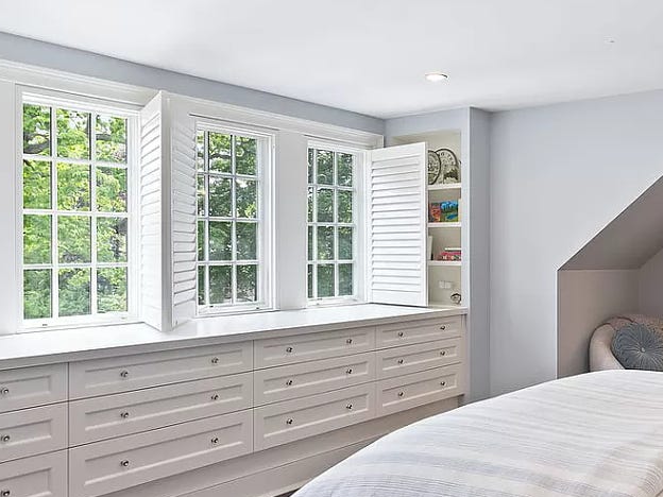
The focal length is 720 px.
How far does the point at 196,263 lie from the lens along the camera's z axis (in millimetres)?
3878

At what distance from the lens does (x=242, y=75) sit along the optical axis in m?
4.17

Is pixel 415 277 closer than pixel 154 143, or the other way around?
pixel 154 143

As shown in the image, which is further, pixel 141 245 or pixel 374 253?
pixel 374 253

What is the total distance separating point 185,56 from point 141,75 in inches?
12.5

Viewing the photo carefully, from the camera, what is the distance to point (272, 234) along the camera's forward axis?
4.72 metres

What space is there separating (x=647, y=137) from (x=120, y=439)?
3321 millimetres

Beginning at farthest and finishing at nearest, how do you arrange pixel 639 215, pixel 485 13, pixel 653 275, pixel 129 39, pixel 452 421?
pixel 653 275 → pixel 639 215 → pixel 129 39 → pixel 485 13 → pixel 452 421

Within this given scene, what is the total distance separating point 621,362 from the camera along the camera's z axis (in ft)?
15.2

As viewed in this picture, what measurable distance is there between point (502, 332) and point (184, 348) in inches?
94.7

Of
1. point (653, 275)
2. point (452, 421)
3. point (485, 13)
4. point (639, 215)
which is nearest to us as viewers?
point (452, 421)

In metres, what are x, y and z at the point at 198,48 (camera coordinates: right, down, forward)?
(-0.63, -0.97, 3.63)

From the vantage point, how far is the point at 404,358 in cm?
442

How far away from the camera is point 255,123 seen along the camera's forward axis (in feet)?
15.1

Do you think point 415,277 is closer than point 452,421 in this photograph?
No

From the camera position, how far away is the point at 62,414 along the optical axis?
3006mm

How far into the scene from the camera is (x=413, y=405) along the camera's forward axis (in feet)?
14.7

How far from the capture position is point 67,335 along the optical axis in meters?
3.51

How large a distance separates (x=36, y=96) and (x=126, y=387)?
1.52 metres

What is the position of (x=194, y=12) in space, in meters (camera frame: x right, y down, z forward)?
(-0.54, -0.97, 3.09)

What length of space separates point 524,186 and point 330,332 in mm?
1775

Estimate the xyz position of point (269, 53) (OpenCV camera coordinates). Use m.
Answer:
(-0.29, -0.97, 3.68)

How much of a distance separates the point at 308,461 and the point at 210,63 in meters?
2.21
